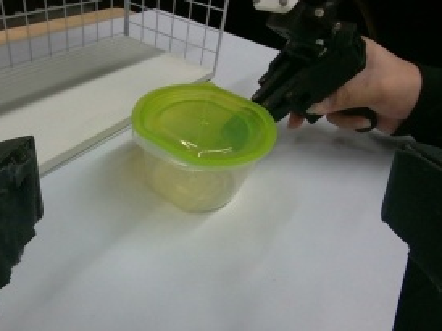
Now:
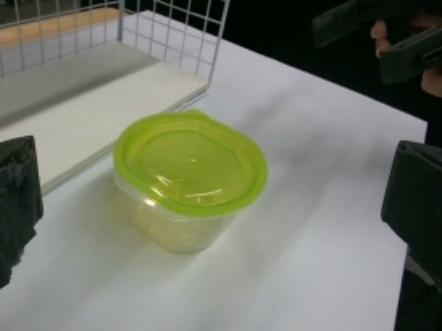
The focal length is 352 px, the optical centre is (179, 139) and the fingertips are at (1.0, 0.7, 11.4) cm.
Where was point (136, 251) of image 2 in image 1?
[152, 210]
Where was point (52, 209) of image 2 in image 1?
[67, 179]
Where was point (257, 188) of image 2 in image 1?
[267, 143]
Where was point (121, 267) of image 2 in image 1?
[138, 226]
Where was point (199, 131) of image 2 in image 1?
[210, 100]
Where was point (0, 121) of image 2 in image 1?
[10, 105]
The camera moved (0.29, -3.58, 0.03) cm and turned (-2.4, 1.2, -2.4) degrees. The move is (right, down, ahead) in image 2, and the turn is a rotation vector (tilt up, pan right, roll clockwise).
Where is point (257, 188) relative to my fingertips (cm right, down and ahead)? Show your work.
Match in image 1: (267, 143)
Lens distortion: small
Without the rotation = (267, 143) rotated by (2.4, -1.2, 2.4) degrees = (259, 132)
Parallax in y = 132 − 188 = -56 px
Pixels from centre = 132 − 139 = -7 px
Depth = (focal length × move down − pixels from centre × move ahead) / parallax = (352 × (-3.58) − (-7) × 0.03) / (-56) = (-1260.16 − (-0.21)) / (-56) = -1259.95 / (-56) = 22.5 cm
Right of the camera = (x − centre x) × depth / focal length = (257 − 179) × 22.5 / 352 = 5.0 cm
Down from the camera = (y − centre y) × depth / focal length = (188 − 139) × 22.5 / 352 = 3.1 cm
Offset = (right, down, depth) − fingertips = (5.0, 3.1, 22.5) − (1.0, 0.7, 11.4) = (4.0, 2.4, 11.1) cm
Is that point where the fingertips would close? no
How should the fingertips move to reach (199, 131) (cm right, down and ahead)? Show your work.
Match in image 1: (210, 100)
Lens distortion: small
Without the rotation = (210, 100) rotated by (2.4, -1.2, 2.4) degrees = (205, 86)
Parallax in y = 86 − 131 = -45 px
Pixels from centre = 86 − 139 = -53 px
Depth = (focal length × move down − pixels from centre × move ahead) / parallax = (352 × (-3.58) − (-53) × 0.03) / (-45) = (-1260.16 − (-1.59)) / (-45) = -1258.57 / (-45) = 28.0 cm
Right of the camera = (x − centre x) × depth / focal length = (199 − 179) × 28.0 / 352 = 1.6 cm
Down from the camera = (y − centre y) × depth / focal length = (131 − 139) × 28.0 / 352 = -0.6 cm
Offset = (right, down, depth) − fingertips = (1.6, -0.6, 28.0) − (1.0, 0.7, 11.4) = (0.6, -1.3, 16.6) cm
Is that point where the fingertips would close? no
